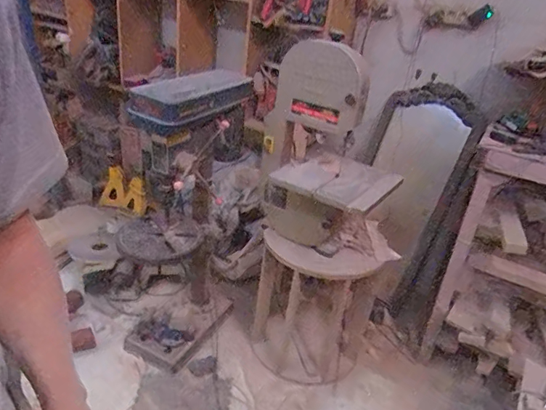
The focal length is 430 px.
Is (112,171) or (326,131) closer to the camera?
(326,131)

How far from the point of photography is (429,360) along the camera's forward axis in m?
1.647

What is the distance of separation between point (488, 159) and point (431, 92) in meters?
0.571

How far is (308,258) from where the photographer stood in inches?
53.41

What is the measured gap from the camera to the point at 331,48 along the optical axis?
1137mm

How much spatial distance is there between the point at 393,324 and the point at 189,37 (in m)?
1.716

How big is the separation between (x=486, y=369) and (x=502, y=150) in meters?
0.770

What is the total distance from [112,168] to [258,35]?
112.4 cm

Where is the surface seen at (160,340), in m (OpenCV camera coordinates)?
(-0.414, 0.496, 1.586)

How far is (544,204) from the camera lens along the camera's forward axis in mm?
1282

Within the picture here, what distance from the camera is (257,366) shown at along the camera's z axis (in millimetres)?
1563

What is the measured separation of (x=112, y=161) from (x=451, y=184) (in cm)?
176.5

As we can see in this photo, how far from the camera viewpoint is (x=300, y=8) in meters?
1.770

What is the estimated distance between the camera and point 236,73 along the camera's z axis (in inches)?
80.33

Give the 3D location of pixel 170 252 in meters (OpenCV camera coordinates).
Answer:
(-0.321, 0.150, 1.362)

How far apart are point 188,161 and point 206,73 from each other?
1.040 metres

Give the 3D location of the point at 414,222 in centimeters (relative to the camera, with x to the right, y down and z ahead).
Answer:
(59.1, 7.1, 180.4)

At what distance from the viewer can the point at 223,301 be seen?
174.5 cm

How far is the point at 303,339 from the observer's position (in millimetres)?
1672

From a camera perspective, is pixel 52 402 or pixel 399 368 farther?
pixel 399 368

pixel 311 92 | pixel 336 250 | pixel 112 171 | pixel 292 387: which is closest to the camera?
pixel 311 92

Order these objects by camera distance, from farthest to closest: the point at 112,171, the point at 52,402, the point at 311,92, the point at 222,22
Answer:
1. the point at 112,171
2. the point at 222,22
3. the point at 311,92
4. the point at 52,402
